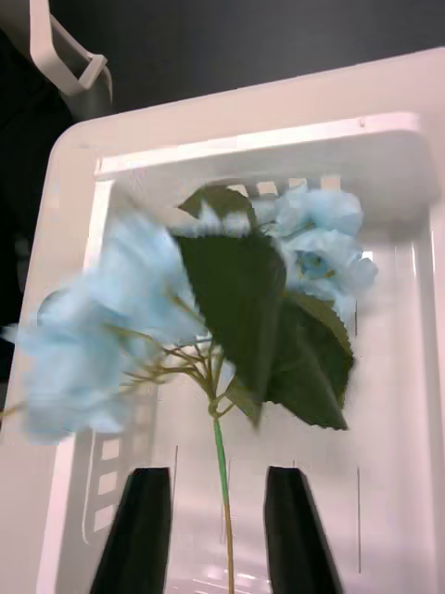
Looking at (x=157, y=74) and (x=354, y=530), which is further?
(x=157, y=74)

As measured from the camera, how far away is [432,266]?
0.928 feet

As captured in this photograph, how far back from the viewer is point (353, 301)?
0.315 metres

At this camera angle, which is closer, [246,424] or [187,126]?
[246,424]

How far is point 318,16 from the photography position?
127.1cm

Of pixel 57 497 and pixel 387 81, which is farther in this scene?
pixel 387 81

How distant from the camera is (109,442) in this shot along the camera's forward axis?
0.302m

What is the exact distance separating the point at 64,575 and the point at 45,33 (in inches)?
33.02

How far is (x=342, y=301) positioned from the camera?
1.014ft

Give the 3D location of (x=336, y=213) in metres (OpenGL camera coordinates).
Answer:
(0.090, 0.065, -0.281)

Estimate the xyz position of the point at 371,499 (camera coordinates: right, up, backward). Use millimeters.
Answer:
(119, -160, -285)

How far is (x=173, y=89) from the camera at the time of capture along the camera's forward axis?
1.410 m

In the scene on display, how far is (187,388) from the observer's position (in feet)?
1.164

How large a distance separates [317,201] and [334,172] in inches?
1.03

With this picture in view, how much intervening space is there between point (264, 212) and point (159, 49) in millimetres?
1522

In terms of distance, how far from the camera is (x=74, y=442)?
0.264m

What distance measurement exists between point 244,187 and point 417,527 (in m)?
0.295
